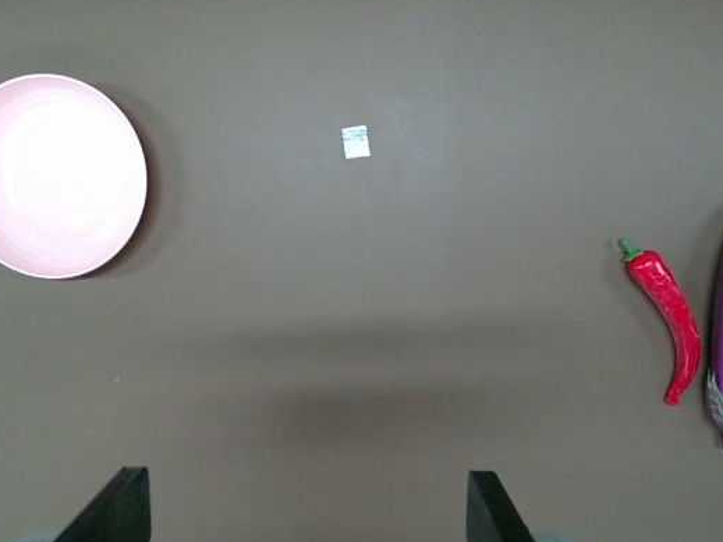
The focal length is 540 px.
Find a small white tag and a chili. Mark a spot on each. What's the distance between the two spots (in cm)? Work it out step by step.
Small white tag: at (357, 141), depth ≈ 53.0 cm
Chili: at (686, 333), depth ≈ 51.9 cm
Offset in the image plane ≈ 37.0 cm
Depth offset = 53.0 − 51.9 = 1.1 cm
Distance = √(offset in the image plane² + depth offset²) = √(37.0² + 1.1²) = 37.0 cm
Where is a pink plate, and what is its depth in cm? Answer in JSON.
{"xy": [49, 174], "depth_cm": 54.2}
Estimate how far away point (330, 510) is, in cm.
57.6
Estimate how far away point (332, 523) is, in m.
0.578
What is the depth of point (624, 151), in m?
0.518
